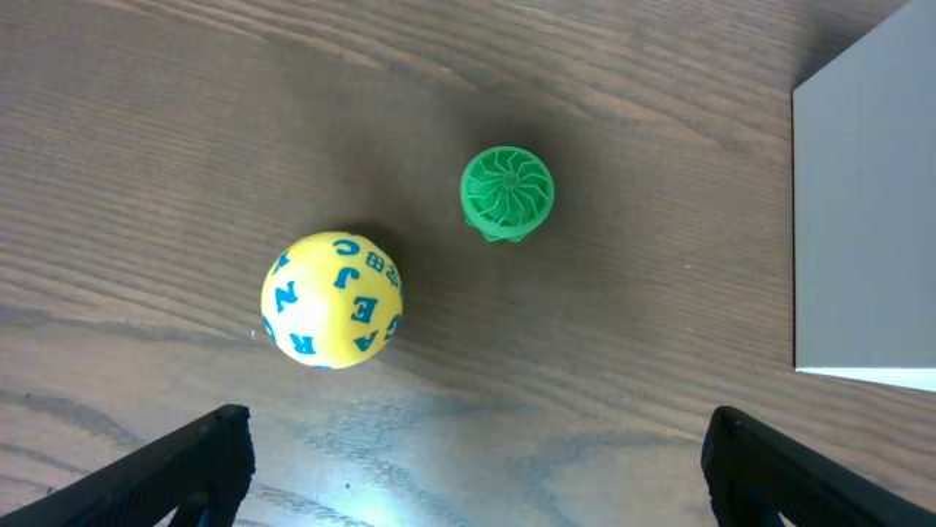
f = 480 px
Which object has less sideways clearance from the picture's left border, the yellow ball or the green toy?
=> the yellow ball
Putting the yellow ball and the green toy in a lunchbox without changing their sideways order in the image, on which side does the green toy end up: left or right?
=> right
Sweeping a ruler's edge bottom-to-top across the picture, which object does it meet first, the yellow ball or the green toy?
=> the yellow ball
